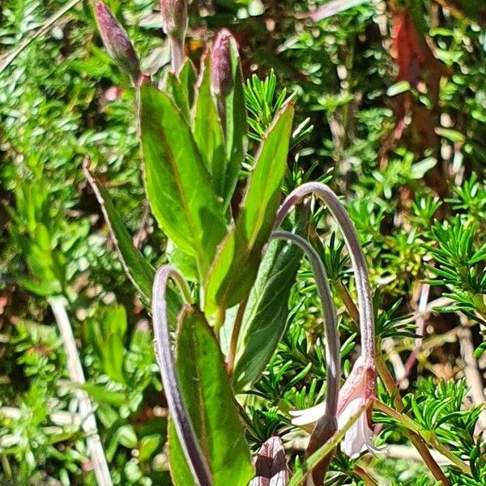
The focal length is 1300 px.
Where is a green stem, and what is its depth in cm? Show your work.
Position in the image: (412, 426)
Opposite edges: (377, 356), (448, 483)
Apparent size = √((448 - 377)² + (483 - 356)²) = 145 px
Actual size ≈ 2.5 cm
Distance from the camera = focal length · actual size / apparent size = 1300 · 2.5 / 145 = 22.4 cm
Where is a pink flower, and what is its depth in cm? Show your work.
Position in the image: (349, 407)
Opposite edges: (341, 448), (367, 357)
Apparent size = √((367 - 341)² + (448 - 357)²) = 95 px
Actual size ≈ 1.4 cm
Distance from the camera = focal length · actual size / apparent size = 1300 · 1.4 / 95 = 19.2 cm
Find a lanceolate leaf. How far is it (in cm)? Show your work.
Position in the image: (251, 221)
Opposite edges: (219, 315), (292, 104)
Apparent size = √((292 - 219)² + (315 - 104)²) = 223 px
Actual size ≈ 3.4 cm
Distance from the camera = focal length · actual size / apparent size = 1300 · 3.4 / 223 = 19.8 cm
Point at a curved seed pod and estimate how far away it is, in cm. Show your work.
Position in the image: (351, 249)
Opposite edges: (309, 182), (374, 355)
Apparent size = √((374 - 309)² + (355 - 182)²) = 185 px
Actual size ≈ 2.8 cm
Distance from the camera = focal length · actual size / apparent size = 1300 · 2.8 / 185 = 19.7 cm
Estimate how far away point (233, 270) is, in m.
0.199
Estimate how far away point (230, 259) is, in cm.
19.7
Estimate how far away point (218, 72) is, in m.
0.205
